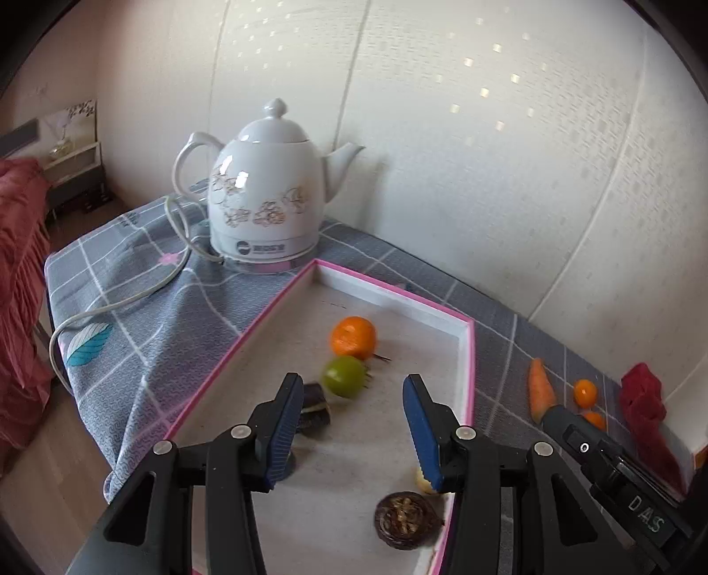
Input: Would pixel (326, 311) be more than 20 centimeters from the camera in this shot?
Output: yes
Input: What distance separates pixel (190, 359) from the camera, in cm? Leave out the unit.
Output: 19.2
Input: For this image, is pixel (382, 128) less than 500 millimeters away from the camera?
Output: yes
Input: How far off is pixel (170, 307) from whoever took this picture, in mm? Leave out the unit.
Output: 213
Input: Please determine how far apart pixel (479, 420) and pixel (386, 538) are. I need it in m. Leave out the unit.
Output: 0.141
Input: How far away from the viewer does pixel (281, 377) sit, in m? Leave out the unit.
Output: 0.215
